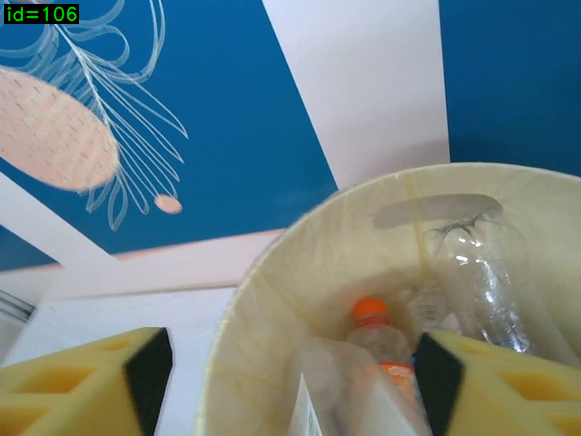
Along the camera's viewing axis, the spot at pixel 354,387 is 8 in out.
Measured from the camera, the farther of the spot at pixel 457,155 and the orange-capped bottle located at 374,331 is the spot at pixel 457,155.
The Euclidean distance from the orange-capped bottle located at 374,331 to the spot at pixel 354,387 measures 3 in.
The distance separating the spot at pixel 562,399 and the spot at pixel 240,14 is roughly 12 in.
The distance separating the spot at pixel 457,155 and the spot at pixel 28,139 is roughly 19 in.
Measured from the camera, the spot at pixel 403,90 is 12 in away.
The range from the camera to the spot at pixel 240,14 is 11 in.
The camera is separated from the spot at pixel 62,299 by 31 in.
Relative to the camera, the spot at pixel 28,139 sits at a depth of 16 in.
